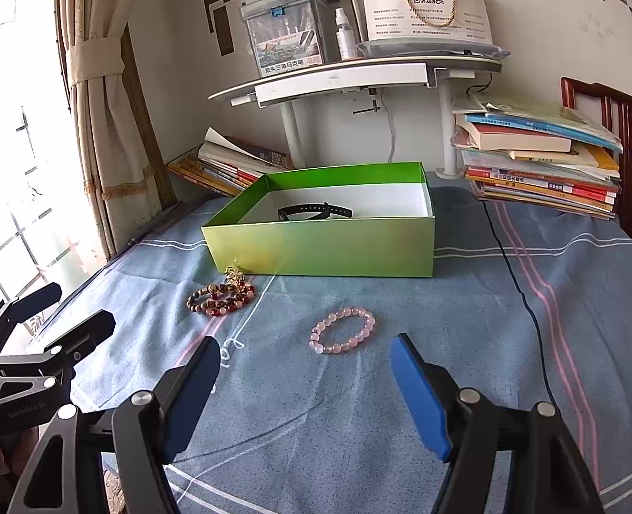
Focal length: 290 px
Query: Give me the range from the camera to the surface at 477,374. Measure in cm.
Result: 19.0 cm.
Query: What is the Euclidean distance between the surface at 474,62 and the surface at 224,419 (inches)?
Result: 19.2 in.
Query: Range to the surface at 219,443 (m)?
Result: 0.177 m.
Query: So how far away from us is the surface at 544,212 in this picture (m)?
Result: 0.353 m.
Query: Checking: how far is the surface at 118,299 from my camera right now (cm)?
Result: 37.3 cm.
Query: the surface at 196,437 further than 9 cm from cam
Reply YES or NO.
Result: YES.
